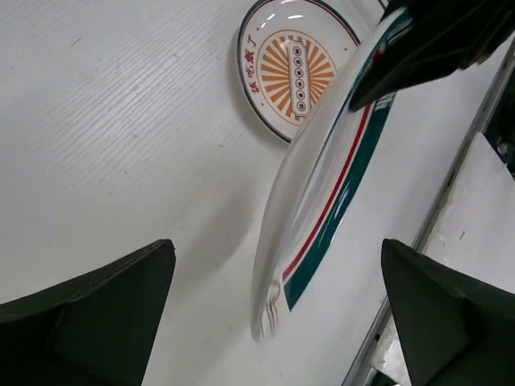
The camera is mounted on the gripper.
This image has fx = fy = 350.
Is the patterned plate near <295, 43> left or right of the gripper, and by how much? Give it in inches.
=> right: 0.6
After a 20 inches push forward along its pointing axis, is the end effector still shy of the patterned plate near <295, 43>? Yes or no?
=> No.
